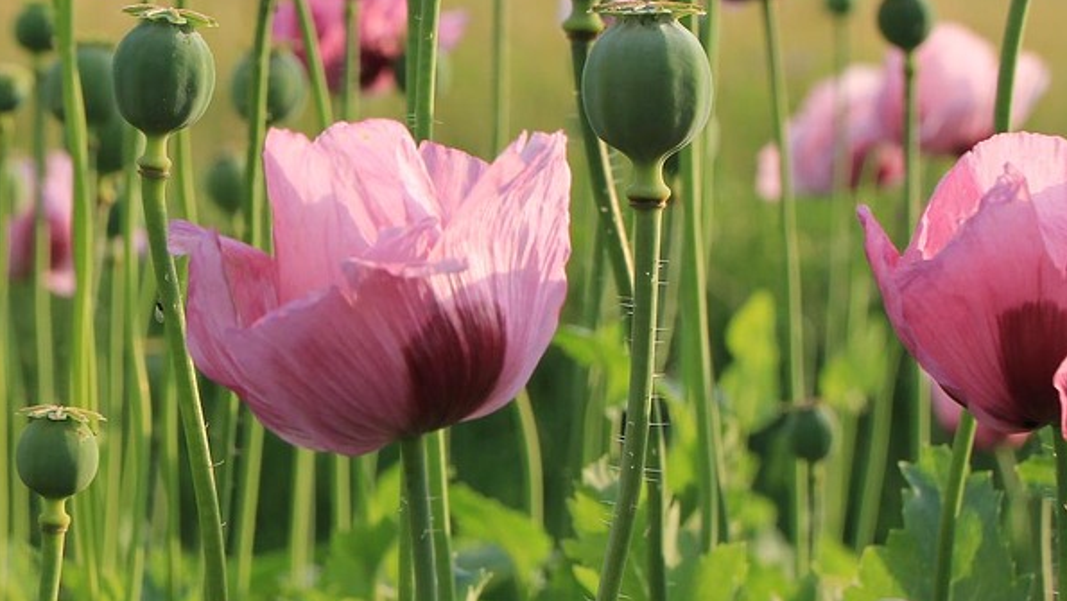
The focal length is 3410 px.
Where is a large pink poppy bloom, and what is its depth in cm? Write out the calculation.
Position in the image: (381, 284)
Edge pixels: (192, 357), (565, 216)
Size in the image = √((565 − 192)² + (357 − 216)²) = 399 px
Real size ≈ 9.3 cm
Depth = focal length × real size ÷ size in the image = 3410 × 9.3 ÷ 399 = 79.5 cm
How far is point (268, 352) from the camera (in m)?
0.784
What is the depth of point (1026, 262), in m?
0.844
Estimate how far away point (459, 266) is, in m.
0.790
